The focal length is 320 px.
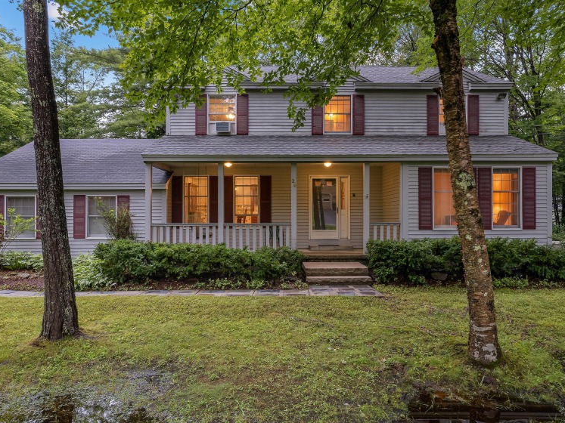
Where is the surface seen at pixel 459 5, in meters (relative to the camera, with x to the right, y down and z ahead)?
(3.07, -3.58, 5.57)

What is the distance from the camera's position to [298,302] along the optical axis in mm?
5463

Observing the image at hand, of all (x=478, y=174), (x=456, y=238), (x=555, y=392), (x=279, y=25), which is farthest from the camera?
(x=478, y=174)

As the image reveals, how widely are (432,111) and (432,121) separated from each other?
1.05ft

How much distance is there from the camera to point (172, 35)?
3.60 m

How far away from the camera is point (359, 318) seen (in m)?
4.60

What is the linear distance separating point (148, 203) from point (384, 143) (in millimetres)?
6665

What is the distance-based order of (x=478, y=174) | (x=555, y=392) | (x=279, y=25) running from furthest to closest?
(x=478, y=174)
(x=279, y=25)
(x=555, y=392)

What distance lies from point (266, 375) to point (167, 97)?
3.45 m

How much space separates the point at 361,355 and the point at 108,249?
5.94m

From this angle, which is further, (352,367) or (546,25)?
(546,25)

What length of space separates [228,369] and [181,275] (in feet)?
13.5

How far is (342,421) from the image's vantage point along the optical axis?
232cm

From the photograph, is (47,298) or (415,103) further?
(415,103)

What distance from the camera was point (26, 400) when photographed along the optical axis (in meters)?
2.58

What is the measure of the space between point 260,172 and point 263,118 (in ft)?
5.56

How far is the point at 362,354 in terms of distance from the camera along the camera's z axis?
3.38 metres

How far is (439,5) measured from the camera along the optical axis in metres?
3.10

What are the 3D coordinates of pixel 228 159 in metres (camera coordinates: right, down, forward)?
(-1.40, -1.33, 8.12)

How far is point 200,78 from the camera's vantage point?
4.29 meters

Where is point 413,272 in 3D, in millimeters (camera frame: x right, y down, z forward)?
(2850, 1329, 6985)

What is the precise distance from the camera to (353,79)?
9.82m

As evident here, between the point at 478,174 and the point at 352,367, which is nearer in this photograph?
the point at 352,367
